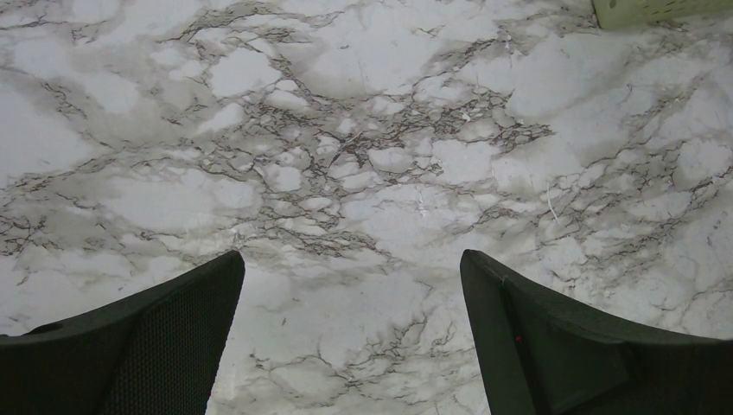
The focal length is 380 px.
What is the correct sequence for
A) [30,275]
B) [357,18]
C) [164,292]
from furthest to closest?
[357,18]
[30,275]
[164,292]

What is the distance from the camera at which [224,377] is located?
293 mm

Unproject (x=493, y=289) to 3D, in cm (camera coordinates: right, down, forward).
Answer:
(3.7, 2.3, 11.3)

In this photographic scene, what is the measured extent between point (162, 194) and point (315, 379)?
192mm

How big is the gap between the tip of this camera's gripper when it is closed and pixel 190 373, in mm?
68

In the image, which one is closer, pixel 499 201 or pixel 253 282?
pixel 253 282

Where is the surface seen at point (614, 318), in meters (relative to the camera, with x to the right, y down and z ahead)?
(0.055, 0.024, 0.083)

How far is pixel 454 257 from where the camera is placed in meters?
0.333

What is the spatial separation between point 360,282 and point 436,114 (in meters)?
0.165

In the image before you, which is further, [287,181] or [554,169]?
[554,169]

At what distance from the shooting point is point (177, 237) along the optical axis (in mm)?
296

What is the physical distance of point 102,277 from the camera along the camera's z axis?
0.285 m

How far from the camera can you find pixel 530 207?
1.148 ft

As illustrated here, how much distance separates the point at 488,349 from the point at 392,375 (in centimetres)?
21.9

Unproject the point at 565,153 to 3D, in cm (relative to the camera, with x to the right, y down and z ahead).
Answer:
(19.0, -5.7, 36.1)

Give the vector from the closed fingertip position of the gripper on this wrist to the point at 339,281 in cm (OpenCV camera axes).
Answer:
(-1.8, 4.0, 16.5)

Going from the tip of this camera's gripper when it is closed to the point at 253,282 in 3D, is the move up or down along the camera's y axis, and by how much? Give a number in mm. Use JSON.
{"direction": "down", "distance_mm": 38}

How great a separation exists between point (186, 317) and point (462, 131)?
297mm

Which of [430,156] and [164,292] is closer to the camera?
[164,292]

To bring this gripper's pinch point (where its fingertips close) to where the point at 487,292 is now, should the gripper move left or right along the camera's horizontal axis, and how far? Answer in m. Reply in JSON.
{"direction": "right", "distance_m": 0.045}

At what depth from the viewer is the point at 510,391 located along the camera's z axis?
0.329ft

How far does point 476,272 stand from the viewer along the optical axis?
12.9 cm

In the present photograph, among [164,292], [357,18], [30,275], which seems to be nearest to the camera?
[164,292]

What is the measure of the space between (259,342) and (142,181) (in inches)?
6.24

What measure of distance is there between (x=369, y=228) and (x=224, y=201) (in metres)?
0.122

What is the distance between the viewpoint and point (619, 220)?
36.5 centimetres

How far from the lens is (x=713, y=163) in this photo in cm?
39.0
